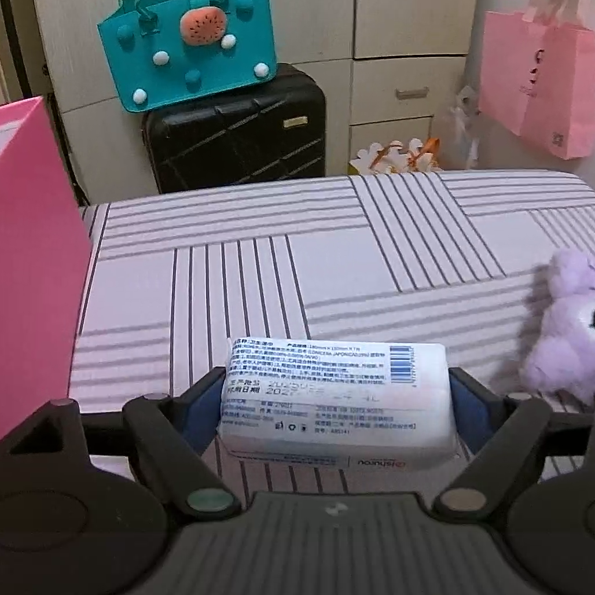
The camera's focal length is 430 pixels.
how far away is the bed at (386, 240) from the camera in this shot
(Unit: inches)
Around 10.4 inches.
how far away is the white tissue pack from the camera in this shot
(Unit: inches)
Around 5.2 inches.
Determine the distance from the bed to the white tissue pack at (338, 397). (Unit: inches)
Around 5.9 inches.
